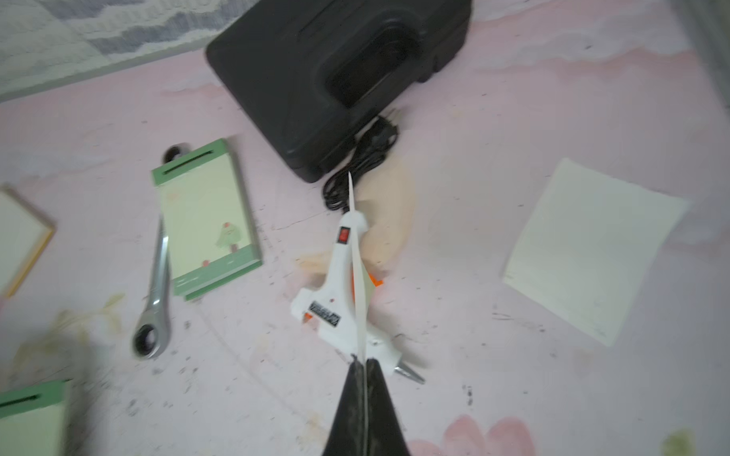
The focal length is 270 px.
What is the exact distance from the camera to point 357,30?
251mm

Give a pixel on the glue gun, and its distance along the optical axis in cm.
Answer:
(332, 295), 23.5 cm

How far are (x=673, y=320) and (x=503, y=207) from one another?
0.454 feet

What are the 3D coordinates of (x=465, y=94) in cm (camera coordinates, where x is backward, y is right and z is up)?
(-28.5, 10.6, 13.2)

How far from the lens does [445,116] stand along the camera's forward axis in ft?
0.93

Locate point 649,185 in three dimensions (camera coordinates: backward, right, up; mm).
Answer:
(-229, 240, 33)

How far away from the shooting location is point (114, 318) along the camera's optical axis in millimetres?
299

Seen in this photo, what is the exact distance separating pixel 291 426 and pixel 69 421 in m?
0.25

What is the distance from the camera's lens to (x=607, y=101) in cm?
25.5

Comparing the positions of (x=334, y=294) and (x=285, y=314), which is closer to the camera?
(x=334, y=294)

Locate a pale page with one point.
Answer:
[355,253]

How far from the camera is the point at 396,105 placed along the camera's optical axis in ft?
0.97

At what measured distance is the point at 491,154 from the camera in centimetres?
26.3

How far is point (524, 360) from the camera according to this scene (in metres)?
0.21

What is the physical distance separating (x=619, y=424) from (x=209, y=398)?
33.5 centimetres

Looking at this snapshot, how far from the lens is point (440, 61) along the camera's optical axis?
278 mm

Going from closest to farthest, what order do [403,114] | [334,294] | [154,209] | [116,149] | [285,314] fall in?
[334,294], [285,314], [403,114], [154,209], [116,149]

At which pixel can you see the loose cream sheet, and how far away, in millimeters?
[595, 250], 225 millimeters

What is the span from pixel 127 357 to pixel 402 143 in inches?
14.22

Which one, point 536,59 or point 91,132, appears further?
point 91,132
